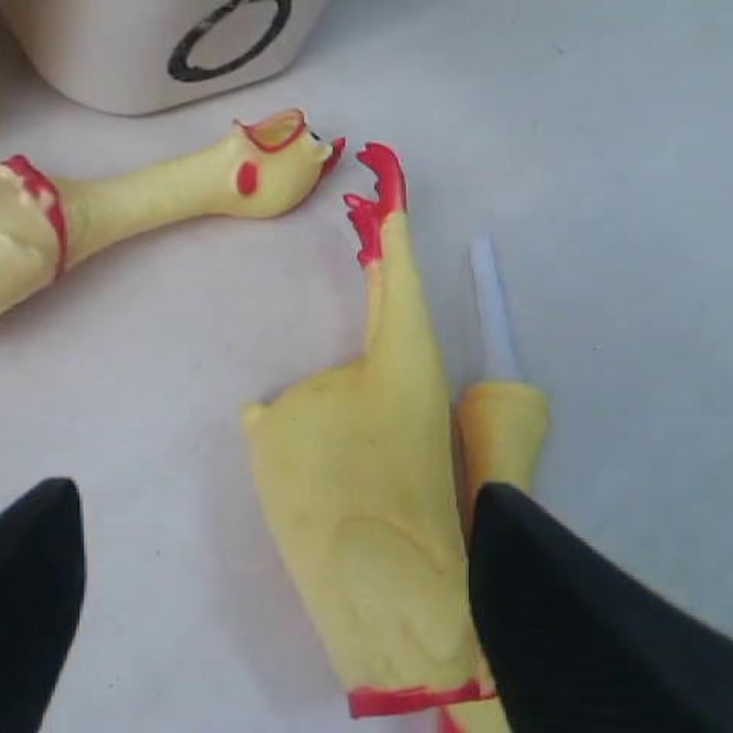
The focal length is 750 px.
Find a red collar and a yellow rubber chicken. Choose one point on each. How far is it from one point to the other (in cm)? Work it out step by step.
Red collar: at (35, 182), depth ≈ 27.7 cm
Yellow rubber chicken: at (351, 449), depth ≈ 26.1 cm
Difference across the image ≈ 14.9 cm
Depth difference = 27.7 − 26.1 = 1.6 cm
Distance = √(difference across the image² + depth difference²) = √(14.9² + 1.6²) = 15.0 cm
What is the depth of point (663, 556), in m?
0.37
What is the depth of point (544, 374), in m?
0.40
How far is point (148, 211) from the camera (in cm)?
32.3
